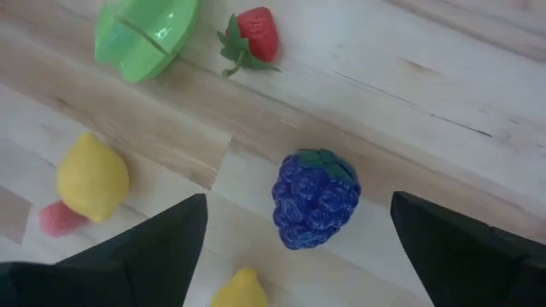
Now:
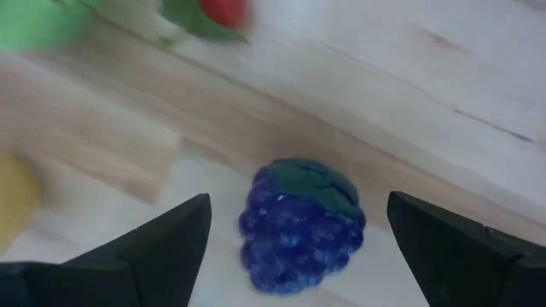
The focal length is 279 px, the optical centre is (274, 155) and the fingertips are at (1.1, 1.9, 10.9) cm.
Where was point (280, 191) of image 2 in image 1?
[300, 166]
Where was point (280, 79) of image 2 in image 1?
[301, 95]
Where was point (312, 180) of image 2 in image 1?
[323, 159]
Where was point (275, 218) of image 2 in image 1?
[297, 183]
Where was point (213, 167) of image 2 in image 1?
[253, 159]
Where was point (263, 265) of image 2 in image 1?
[289, 220]
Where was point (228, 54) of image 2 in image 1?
[264, 79]
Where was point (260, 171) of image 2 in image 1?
[287, 157]
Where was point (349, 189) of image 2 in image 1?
[349, 169]
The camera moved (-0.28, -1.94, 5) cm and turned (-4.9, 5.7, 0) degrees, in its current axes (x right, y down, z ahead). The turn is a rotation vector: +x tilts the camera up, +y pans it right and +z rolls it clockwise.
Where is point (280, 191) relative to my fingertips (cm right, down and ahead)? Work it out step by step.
Same point in image 1: (300, 166)
Lens distortion: small
With the camera's turn undone = (300, 166) rotated by (4.9, -5.7, 0) degrees = (272, 142)
Parallax in y = 142 - 191 = -49 px
Pixels from centre = 142 - 155 = -13 px
Depth = (focal length * move down - pixels from centre * move ahead) / parallax = (279 * (-1.94) - (-13) * 5) / (-49) = (-541.26 - (-65)) / (-49) = -476.26 / (-49) = 9.7 cm
Right of the camera = (x - centre x) * depth / focal length = (280 - 274) * 9.7 / 279 = 0.2 cm
Down from the camera = (y - centre y) * depth / focal length = (191 - 155) * 9.7 / 279 = 1.3 cm
From the fingertips = (right, down, depth) - fingertips = (0.2, 1.3, 9.7) - (1.1, 1.9, 10.9) = (-0.9, -0.6, -1.2) cm
Between the fingers? yes
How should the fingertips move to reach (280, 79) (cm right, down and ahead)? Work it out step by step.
Same point in image 1: (301, 95)
Lens distortion: small
With the camera's turn undone = (301, 95) rotated by (4.9, -5.7, 0) degrees = (273, 70)
Parallax in y = 70 - 79 = -9 px, too small to triangulate
Depth: about 12.6 cm
Right of the camera = (x - centre x) * depth / focal length = (280 - 274) * 12.6 / 279 = 0.3 cm
Down from the camera = (y - centre y) * depth / focal length = (79 - 155) * 12.6 / 279 = -3.4 cm
From the fingertips = (right, down, depth) - fingertips = (0.3, -3.4, 12.6) - (1.1, 1.9, 10.9) = (-0.8, -5.3, 1.7) cm
Between the fingers? no
